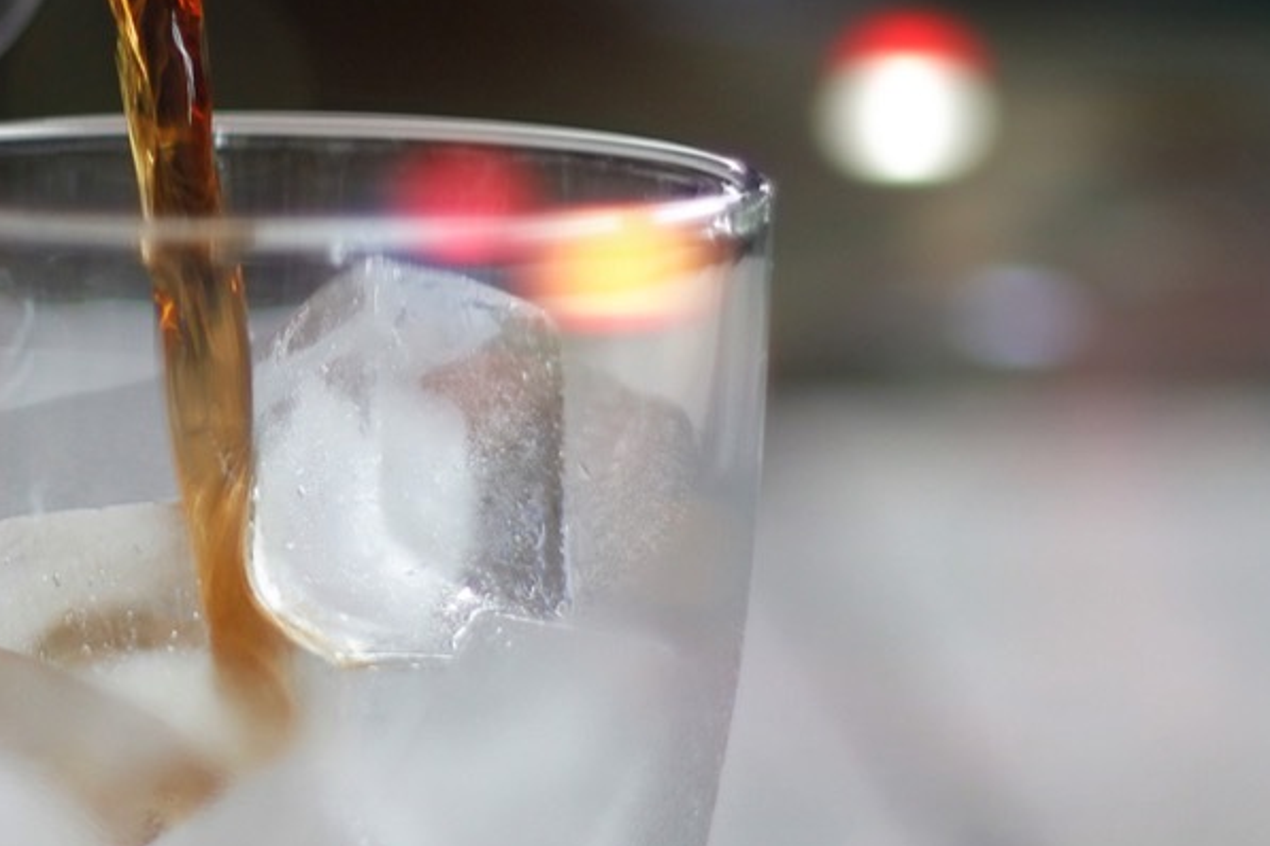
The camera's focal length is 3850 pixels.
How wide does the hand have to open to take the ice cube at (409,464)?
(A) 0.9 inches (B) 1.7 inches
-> (A) 0.9 inches
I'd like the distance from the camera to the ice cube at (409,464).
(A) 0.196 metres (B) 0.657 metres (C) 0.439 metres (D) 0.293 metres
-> (D) 0.293 metres
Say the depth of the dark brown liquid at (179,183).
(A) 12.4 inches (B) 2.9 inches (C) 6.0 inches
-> (A) 12.4 inches
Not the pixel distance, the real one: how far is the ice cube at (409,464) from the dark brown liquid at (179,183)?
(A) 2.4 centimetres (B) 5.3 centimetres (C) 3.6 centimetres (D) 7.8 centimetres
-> (C) 3.6 centimetres
